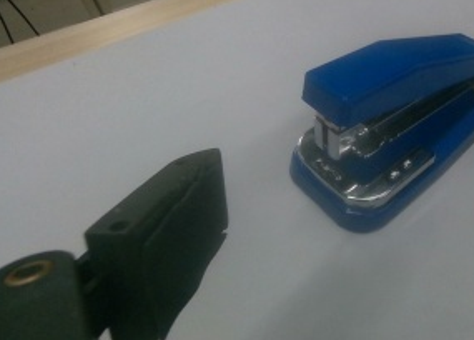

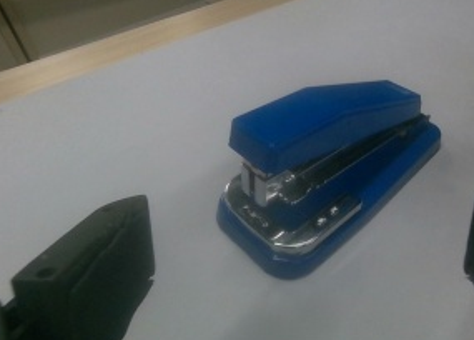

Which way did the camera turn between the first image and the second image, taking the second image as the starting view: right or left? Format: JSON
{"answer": "left"}
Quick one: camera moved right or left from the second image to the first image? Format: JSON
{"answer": "left"}
